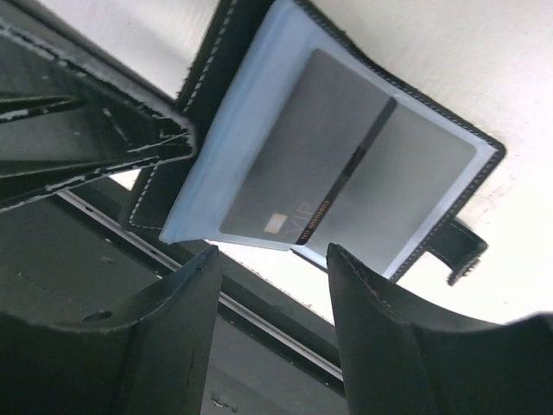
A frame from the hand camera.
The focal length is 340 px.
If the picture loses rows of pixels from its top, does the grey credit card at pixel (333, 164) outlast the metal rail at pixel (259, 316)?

No.

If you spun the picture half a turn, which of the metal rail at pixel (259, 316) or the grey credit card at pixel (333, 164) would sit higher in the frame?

The metal rail.

